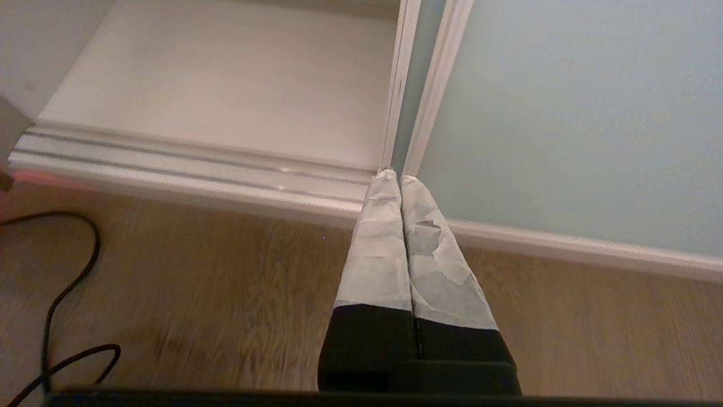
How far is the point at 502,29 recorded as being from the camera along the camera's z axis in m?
0.316

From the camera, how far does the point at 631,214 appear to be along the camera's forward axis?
56.0cm

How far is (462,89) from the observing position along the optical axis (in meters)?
0.381

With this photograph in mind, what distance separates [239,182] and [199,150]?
4.18 inches

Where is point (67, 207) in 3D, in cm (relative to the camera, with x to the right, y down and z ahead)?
(-58.6, 0.5, 72.1)

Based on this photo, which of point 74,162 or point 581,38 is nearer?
point 581,38

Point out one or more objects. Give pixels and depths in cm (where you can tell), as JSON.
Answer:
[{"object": "sliding wardrobe door", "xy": [565, 113], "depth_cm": 39.3}, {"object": "ribbed floor track", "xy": [186, 169], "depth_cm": 69.3}, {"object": "black cable", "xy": [67, 290]}]

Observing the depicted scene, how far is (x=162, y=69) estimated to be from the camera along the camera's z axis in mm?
776

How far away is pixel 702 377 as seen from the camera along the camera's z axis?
65.9 centimetres

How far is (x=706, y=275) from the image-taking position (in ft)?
2.327

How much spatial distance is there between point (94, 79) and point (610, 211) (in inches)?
39.38

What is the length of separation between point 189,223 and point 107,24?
20.30 inches

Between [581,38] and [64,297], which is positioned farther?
[64,297]

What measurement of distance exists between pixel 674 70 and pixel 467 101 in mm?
185

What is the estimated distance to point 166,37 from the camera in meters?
0.815

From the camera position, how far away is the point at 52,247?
68.6 centimetres

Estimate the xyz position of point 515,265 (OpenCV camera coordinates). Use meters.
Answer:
(0.302, 0.119, 0.721)

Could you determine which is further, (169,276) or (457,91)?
(169,276)
